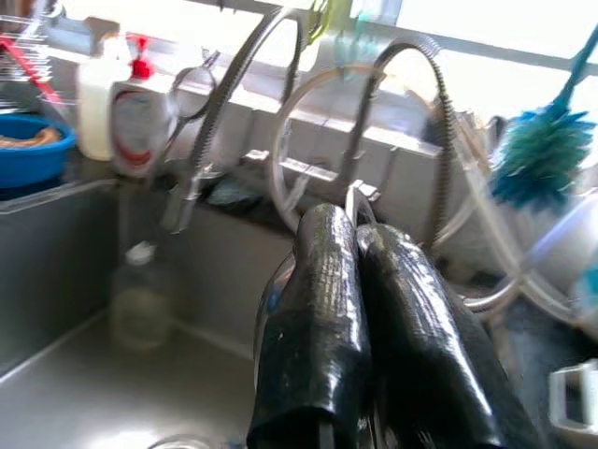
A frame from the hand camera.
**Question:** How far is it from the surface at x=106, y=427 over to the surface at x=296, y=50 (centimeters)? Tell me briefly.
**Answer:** About 50.1 cm, straight-line.

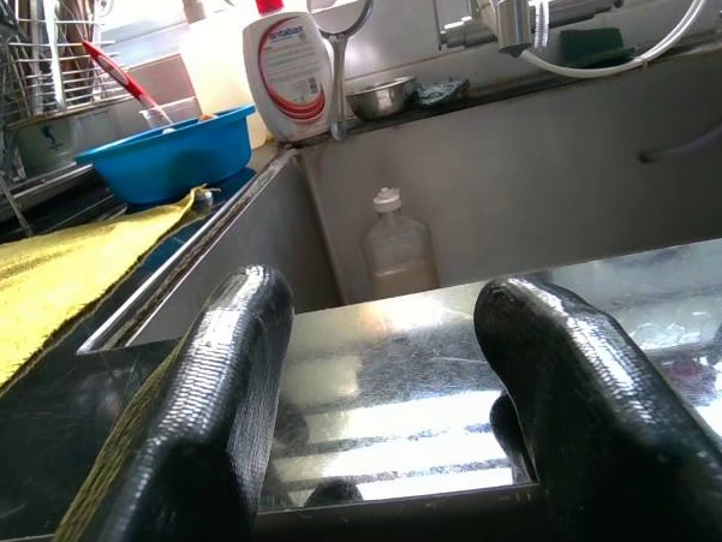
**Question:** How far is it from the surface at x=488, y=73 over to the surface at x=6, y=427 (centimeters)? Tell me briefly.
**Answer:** About 53.8 cm, straight-line.

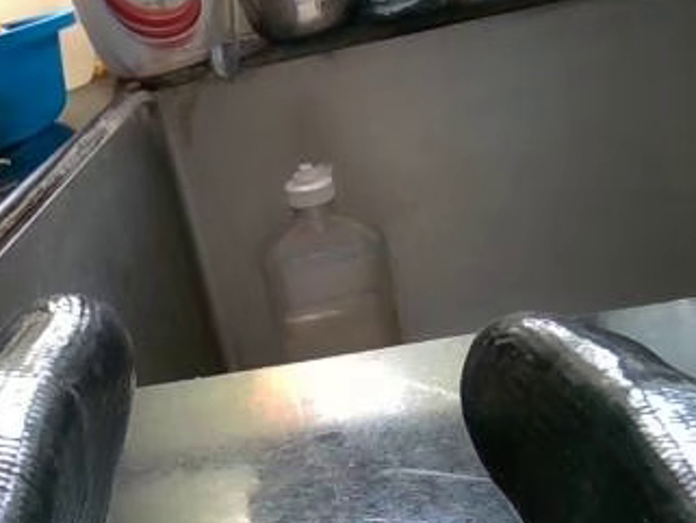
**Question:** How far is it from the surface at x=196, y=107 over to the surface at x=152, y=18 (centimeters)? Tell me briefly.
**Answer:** About 6.1 cm, straight-line.

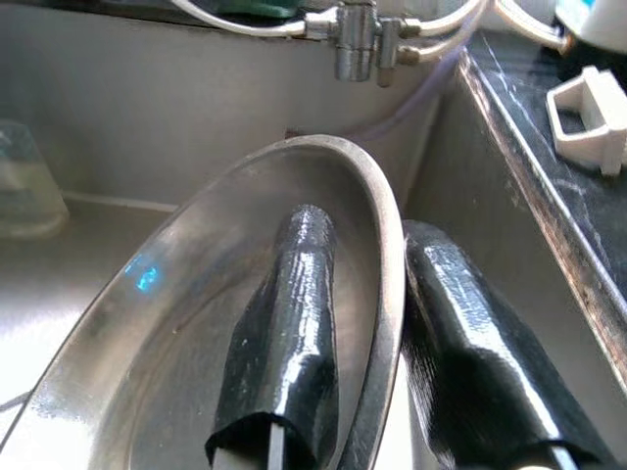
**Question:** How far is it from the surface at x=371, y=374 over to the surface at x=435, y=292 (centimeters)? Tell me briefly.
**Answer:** About 1.7 cm, straight-line.

